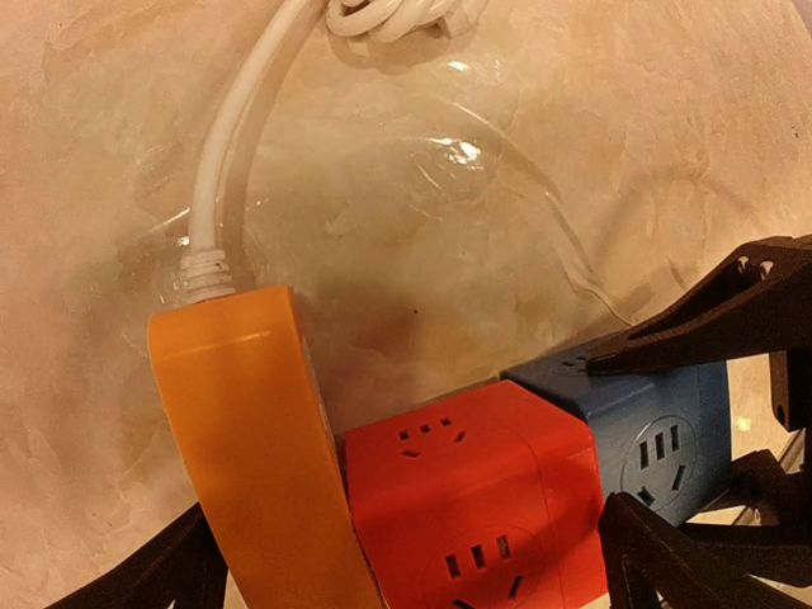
Input: Pulling the orange block located at (x=230, y=355) toward the side edge of the photo it's farthest from: left or right?
Output: right
Input: To tow the orange block located at (x=230, y=355) over to the red block located at (x=475, y=487), which way should the robot drag it, right or left?
Output: right
Input: Turn the image upside down: which of the orange block located at (x=230, y=355) or the red block located at (x=475, y=487) would now appear higher?
Output: the red block
